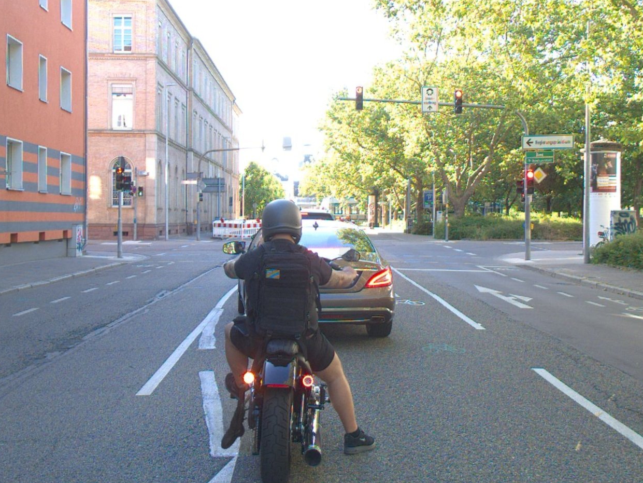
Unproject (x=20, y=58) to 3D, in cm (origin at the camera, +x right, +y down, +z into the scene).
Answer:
(-879, -508, 2434)

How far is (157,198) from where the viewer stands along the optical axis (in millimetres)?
48703

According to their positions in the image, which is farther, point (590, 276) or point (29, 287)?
point (590, 276)

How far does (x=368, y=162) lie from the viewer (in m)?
75.2

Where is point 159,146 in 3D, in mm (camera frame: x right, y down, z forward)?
(-9562, -5357, 49154)

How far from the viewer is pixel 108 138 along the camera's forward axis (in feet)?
157

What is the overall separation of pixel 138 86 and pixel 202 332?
3906 cm

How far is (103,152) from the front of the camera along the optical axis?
48.1 meters

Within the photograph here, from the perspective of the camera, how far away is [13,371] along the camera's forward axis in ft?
28.4

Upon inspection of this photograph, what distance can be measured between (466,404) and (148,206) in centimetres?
4280

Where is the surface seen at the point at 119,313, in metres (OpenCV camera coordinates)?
(-3.30, 1.11, 13.71)

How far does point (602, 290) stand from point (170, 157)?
38.2 m

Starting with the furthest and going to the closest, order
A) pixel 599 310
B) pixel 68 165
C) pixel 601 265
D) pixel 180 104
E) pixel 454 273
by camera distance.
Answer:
1. pixel 180 104
2. pixel 68 165
3. pixel 601 265
4. pixel 454 273
5. pixel 599 310

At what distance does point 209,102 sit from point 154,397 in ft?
214

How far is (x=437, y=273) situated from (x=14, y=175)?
41.1 ft

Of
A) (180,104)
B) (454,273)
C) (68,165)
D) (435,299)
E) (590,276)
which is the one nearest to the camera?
(435,299)

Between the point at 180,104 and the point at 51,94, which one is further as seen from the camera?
the point at 180,104

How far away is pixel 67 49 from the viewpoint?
28719 millimetres

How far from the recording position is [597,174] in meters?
32.1

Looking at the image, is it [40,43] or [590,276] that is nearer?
[590,276]

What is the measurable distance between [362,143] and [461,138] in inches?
1005

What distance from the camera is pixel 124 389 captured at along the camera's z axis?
24.7 ft

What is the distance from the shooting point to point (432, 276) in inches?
866
